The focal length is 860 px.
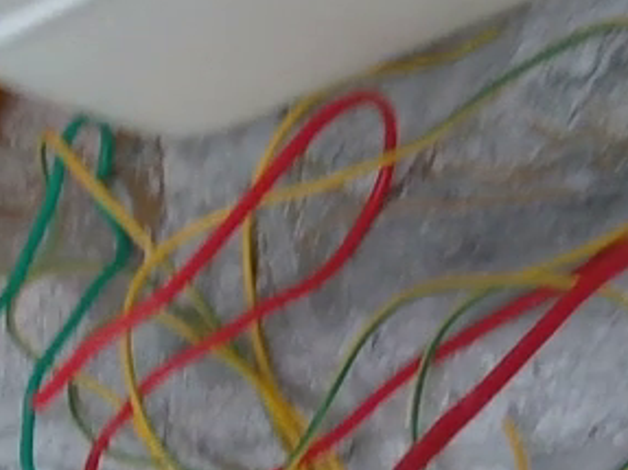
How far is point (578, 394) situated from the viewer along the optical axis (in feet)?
0.552

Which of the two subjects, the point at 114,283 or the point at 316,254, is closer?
the point at 316,254

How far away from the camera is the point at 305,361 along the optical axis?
0.197 meters

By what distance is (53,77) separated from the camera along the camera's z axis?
0.548 ft

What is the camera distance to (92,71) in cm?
16.6

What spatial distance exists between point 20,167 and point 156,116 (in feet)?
0.228

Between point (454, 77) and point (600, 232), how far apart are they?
0.163 ft

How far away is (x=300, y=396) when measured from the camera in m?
0.196

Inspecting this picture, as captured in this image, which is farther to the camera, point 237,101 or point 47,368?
point 47,368

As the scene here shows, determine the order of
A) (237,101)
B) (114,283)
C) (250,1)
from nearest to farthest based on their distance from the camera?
(250,1) → (237,101) → (114,283)

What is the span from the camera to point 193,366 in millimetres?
210

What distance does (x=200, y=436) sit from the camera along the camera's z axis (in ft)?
0.674

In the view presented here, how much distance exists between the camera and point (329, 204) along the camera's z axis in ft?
0.666

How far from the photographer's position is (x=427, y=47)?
200mm

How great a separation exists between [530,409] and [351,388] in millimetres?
41

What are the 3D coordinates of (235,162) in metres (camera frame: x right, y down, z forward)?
(-0.019, -0.017, 0.217)

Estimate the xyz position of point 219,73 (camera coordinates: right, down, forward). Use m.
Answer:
(-0.019, -0.033, 0.183)

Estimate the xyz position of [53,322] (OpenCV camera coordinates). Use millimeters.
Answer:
(-68, 24, 232)

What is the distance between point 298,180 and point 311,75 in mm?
26

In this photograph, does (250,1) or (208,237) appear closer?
(250,1)

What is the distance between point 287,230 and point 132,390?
5.6cm

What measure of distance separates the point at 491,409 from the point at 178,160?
0.337 feet

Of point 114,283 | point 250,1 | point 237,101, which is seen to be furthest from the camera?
point 114,283
